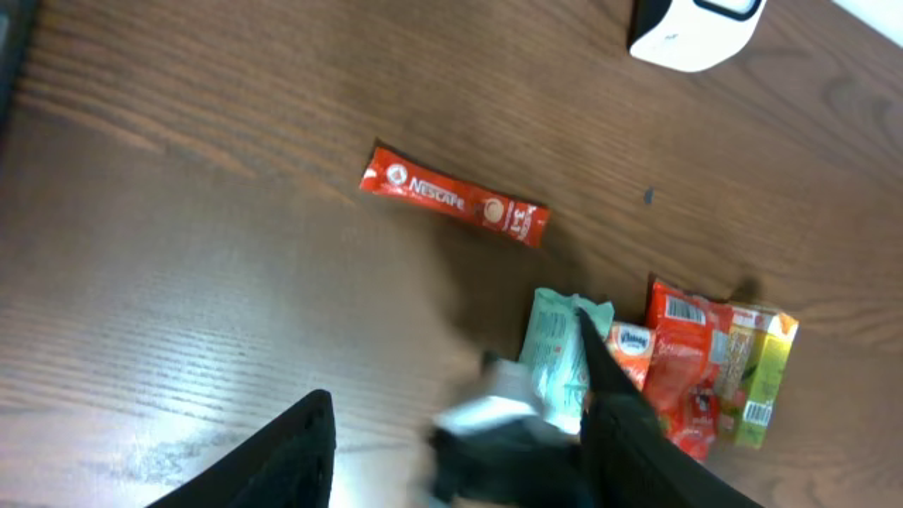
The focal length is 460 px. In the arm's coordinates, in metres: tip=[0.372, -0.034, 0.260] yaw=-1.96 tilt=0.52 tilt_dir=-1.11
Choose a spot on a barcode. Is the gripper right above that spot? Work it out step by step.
Barcode: at (679, 309)
Going straight down, the gripper lands at: (328, 272)
Gap right in the picture ≈ 0.316 m
Gap up in the picture ≈ -0.042 m
Picture right, in the arm's axes = (cos(yaw), sin(yaw)) = (cos(-1.96), sin(-1.96)) = (-0.379, -0.925)
Picture up, in the arm's axes = (-sin(yaw), cos(yaw)) = (0.925, -0.379)
Move = gap right × picture right + gap up × picture up = 0.316 × (-0.379, -0.925) + (-0.042) × (0.925, -0.379) = (-0.159, -0.276) m
Goal = tip + move = (0.372, -0.034) + (-0.159, -0.276) = (0.213, -0.310) m
Distance to move = √((-0.159)² + (-0.276)²) = 0.319 m
Lined up (within 0.02 m)? 0.319 ≥ 0.02, so no
